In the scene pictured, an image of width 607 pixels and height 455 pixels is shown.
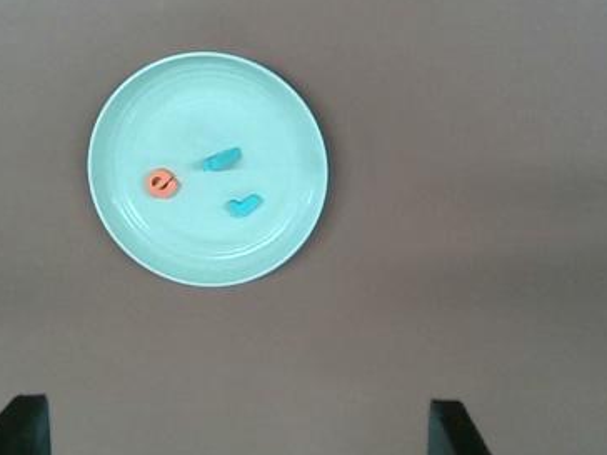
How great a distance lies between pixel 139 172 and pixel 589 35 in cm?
38.8

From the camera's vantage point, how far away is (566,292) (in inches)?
22.72

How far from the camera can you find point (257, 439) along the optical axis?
0.629 meters

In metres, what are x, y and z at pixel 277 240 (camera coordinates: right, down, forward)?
(-0.022, 0.011, 0.556)

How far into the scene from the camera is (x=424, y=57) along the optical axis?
0.520 metres

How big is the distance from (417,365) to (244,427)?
17.4cm

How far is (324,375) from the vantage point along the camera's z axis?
0.607 metres

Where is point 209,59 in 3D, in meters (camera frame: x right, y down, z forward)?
(-0.075, -0.134, 0.502)

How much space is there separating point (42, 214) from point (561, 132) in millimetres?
452

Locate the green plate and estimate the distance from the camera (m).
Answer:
(130,117), 0.531 m

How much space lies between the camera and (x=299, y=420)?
62.3cm

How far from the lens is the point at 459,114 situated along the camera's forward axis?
1.748 ft

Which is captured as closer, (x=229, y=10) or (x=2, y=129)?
(x=229, y=10)

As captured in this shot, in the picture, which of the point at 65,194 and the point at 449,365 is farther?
the point at 449,365

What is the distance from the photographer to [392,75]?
524 millimetres

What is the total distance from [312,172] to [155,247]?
0.152 m

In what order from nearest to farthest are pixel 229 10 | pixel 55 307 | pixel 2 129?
pixel 229 10, pixel 2 129, pixel 55 307

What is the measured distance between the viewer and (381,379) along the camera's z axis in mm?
607
